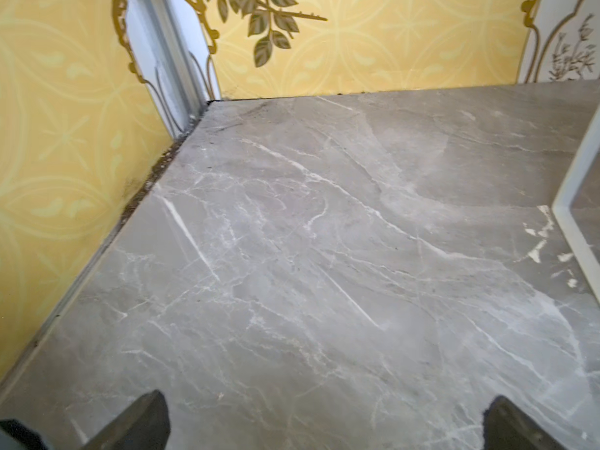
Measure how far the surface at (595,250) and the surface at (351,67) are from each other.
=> 0.357 meters
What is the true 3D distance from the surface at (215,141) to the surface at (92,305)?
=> 0.219 meters
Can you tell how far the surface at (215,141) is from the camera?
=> 0.408 meters
